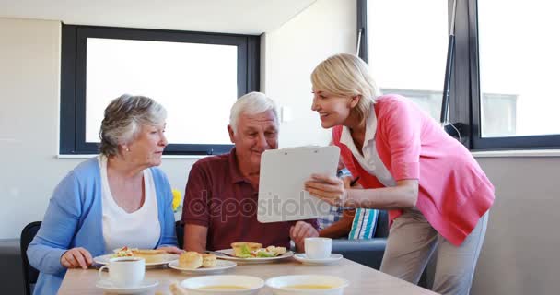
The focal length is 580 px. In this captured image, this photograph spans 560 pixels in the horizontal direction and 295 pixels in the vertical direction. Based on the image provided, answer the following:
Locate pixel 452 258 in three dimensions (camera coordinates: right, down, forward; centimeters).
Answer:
(55, 36, 186)

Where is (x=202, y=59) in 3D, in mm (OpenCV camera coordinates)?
(-585, -661, 4355)

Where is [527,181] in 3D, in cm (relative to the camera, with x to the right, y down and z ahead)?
(102, 14, 238)

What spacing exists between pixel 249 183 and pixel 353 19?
2.81 meters

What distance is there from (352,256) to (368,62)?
75.8 inches

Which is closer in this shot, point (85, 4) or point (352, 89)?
point (352, 89)

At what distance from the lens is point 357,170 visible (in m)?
2.04

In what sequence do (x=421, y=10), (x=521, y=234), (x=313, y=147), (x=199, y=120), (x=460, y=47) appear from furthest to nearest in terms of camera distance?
(x=199, y=120), (x=421, y=10), (x=460, y=47), (x=521, y=234), (x=313, y=147)

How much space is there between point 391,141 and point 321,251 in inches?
16.0

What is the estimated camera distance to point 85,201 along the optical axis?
5.67ft

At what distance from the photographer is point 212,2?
3439mm

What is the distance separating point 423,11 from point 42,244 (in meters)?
2.75

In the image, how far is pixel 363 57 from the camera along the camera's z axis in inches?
171

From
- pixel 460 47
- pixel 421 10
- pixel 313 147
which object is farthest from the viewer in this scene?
pixel 421 10

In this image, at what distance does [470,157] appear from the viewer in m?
1.92

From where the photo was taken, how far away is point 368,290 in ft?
4.02

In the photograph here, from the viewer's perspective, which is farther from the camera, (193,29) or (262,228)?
(193,29)

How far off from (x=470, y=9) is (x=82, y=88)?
8.69 feet

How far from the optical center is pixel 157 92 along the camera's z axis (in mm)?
4258

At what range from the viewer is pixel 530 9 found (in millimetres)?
2635

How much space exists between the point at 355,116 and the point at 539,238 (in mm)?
1010

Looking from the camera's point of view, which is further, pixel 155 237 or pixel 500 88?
pixel 500 88

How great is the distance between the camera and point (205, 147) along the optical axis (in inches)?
170
